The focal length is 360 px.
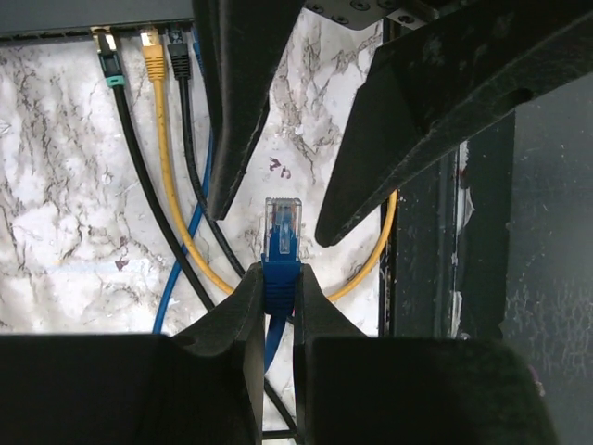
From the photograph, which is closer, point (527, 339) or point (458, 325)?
point (458, 325)

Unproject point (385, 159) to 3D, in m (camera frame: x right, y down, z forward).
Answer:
(0.027, -0.021, 0.112)

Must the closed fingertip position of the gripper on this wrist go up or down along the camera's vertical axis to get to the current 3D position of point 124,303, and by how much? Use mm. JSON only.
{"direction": "down", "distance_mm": 38}

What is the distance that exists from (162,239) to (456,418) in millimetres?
266

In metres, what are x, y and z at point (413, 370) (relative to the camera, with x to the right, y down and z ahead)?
(0.010, 0.013, 0.032)

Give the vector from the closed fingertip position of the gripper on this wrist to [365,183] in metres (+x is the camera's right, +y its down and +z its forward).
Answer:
(0.029, -0.033, -0.028)

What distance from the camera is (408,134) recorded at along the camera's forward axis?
104 millimetres

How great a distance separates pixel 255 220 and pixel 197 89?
10.6cm

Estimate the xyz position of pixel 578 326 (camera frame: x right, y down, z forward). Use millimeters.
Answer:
(306, 110, 394)

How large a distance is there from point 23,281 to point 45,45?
6.25 inches

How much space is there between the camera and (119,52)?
0.815ft

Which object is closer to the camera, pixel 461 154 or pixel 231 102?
pixel 231 102

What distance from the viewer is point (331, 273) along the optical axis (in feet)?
1.017

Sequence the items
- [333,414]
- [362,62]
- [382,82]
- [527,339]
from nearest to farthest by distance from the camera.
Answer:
[333,414] < [382,82] < [362,62] < [527,339]

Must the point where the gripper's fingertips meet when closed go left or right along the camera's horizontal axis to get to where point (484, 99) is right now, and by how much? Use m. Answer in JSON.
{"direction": "right", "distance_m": 0.051}

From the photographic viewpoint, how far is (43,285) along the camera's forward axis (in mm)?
251

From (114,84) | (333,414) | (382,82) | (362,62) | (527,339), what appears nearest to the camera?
(333,414)

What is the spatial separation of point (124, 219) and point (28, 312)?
0.301 ft

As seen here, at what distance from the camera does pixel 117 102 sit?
0.237m

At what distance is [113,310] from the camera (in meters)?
0.266

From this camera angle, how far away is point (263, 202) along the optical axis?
0.943 feet

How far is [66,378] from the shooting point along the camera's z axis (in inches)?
1.25

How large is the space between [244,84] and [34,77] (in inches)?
9.15

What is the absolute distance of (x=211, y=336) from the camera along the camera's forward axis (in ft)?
0.253

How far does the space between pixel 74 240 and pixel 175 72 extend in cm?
13.7

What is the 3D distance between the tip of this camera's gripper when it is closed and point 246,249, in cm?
14.3
